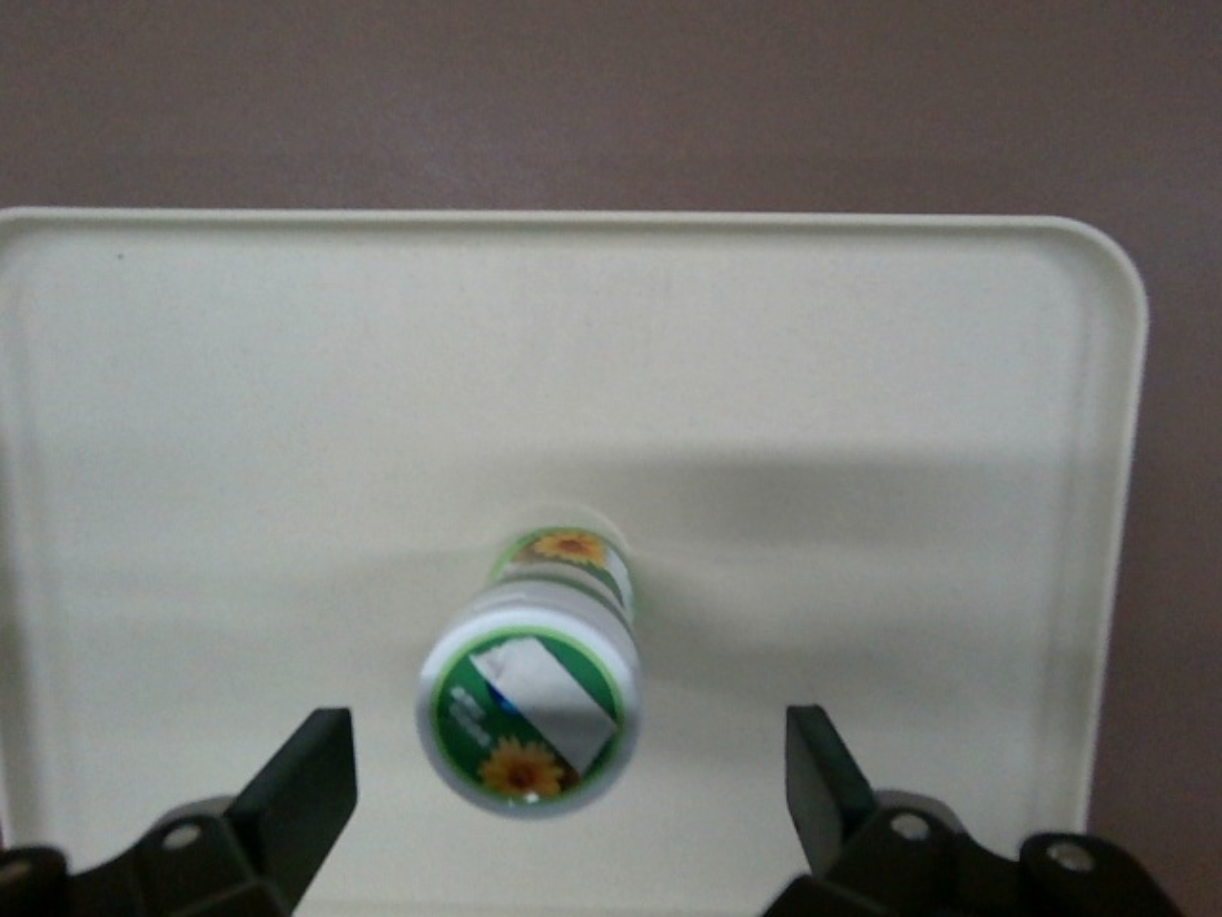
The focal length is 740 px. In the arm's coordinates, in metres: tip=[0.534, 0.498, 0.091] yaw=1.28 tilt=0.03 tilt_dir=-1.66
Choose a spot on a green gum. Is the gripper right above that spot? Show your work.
Green gum: pixel (531, 711)
Where the gripper would land: (573, 712)
Offset right in the image ≈ -0.008 m
Offset up in the image ≈ 0.005 m
Image right, in the arm's axes = (cos(yaw), sin(yaw)) = (cos(1.28), sin(1.28)) = (0.287, 0.958)
Image up, in the arm's axes = (-sin(yaw), cos(yaw)) = (-0.958, 0.287)
Move = offset right · image right + offset up · image up = -0.008 · (0.287, 0.958) + 0.005 · (-0.958, 0.287) = (-0.007, -0.006) m
Target = tip + move = (0.534, 0.498) + (-0.007, -0.006) = (0.527, 0.492) m
Distance to move = √((-0.007)² + (-0.006)²) = 0.009 m
Lined up (within 0.02 m)? 0.009 < 0.02, so yes
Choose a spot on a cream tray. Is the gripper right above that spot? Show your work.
Cream tray: pixel (860, 383)
Where the gripper would land: (573, 712)
Offset right in the image ≈ 0.087 m
Offset up in the image ≈ 0.065 m
Image right, in the arm's axes = (cos(yaw), sin(yaw)) = (cos(1.28), sin(1.28)) = (0.287, 0.958)
Image up, in the arm's axes = (-sin(yaw), cos(yaw)) = (-0.958, 0.287)
Move = offset right · image right + offset up · image up = 0.087 · (0.287, 0.958) + 0.065 · (-0.958, 0.287) = (-0.037, 0.102) m
Target = tip + move = (0.534, 0.498) + (-0.037, 0.102) = (0.497, 0.600) m
Distance to move = √((-0.037)² + 0.102²) = 0.109 m
Lined up (within 0.02 m)? 0.109 ≥ 0.02, so no
